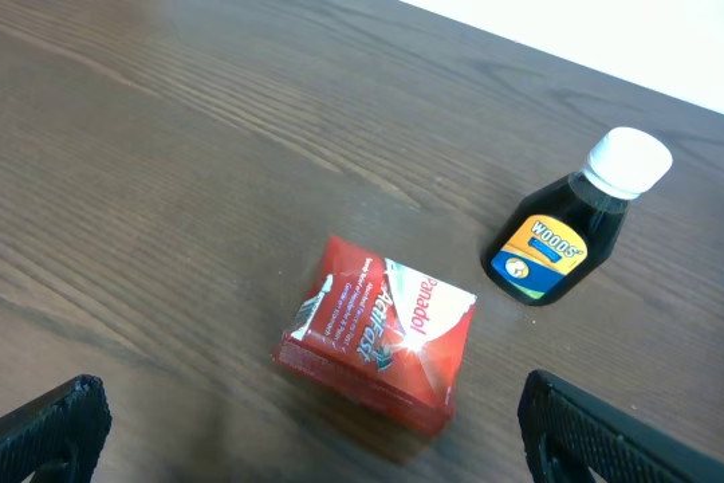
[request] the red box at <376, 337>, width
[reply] My estimate is 0.078 m.
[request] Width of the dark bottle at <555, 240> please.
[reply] 0.045 m, roughly.
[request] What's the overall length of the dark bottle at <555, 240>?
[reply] Somewhere around 0.111 m.
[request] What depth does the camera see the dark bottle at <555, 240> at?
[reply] That's 0.232 m.
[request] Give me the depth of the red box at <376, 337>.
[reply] 0.203 m or so.
